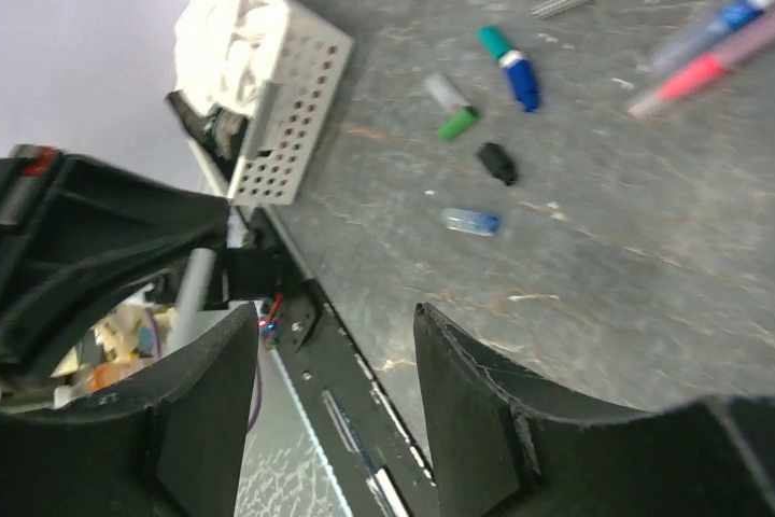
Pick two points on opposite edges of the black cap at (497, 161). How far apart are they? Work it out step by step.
True span ~ 3.5 cm
Edge pixels: (483, 144), (514, 183)
Span in the image = sqrt((514 - 483)**2 + (183 - 144)**2) = 50 px
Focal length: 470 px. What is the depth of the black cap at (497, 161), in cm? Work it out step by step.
Distance from the camera = focal length * true span / span in the image = 470 * 3.5 / 50 = 32.9 cm
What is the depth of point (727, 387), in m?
0.21
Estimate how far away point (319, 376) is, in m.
0.49
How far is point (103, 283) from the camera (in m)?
0.21
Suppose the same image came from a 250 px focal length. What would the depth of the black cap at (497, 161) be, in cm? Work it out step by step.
Distance from the camera = focal length * true span / span in the image = 250 * 3.5 / 50 = 17.5 cm
